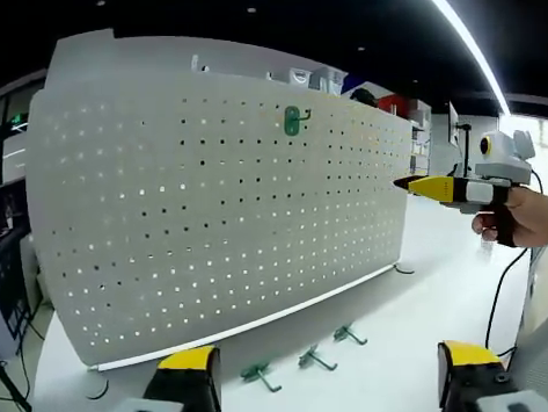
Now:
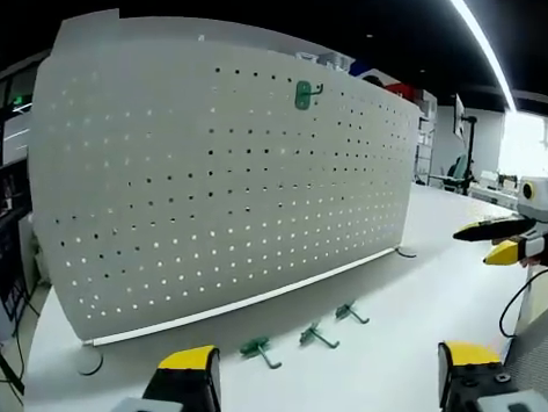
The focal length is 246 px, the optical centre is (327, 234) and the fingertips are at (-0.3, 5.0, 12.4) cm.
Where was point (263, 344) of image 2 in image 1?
[263, 368]
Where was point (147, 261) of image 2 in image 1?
[147, 291]
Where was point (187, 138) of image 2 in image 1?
[180, 171]
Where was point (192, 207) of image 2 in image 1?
[188, 238]
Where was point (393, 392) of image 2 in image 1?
[392, 411]
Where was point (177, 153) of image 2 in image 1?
[171, 186]
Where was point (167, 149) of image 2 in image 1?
[161, 182]
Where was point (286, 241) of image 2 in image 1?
[283, 267]
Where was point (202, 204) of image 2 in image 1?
[197, 235]
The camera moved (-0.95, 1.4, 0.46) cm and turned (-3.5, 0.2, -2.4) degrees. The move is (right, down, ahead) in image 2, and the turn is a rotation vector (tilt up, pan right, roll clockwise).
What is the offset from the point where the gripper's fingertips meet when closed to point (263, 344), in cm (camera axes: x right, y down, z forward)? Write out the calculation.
In image 1: (263, 368)
Lens distortion: too large to triangulate
Depth ≈ 28.6 cm
Right of the camera ≈ -8.2 cm
Down from the camera ≈ 14.1 cm
Offset = (right, down, depth) - fingertips = (-8.2, 14.1, 28.6) - (-0.3, 5.0, 12.4) = (-7.9, 9.1, 16.2) cm
Between the fingers? no
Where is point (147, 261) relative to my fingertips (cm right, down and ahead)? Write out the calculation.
In image 1: (147, 291)
Lens distortion: too large to triangulate
Depth ≈ 24.0 cm
Right of the camera ≈ -22.0 cm
Down from the camera ≈ 3.4 cm
Offset = (right, down, depth) - fingertips = (-22.0, 3.4, 24.0) - (-0.3, 5.0, 12.4) = (-21.7, -1.6, 11.6) cm
Between the fingers? no
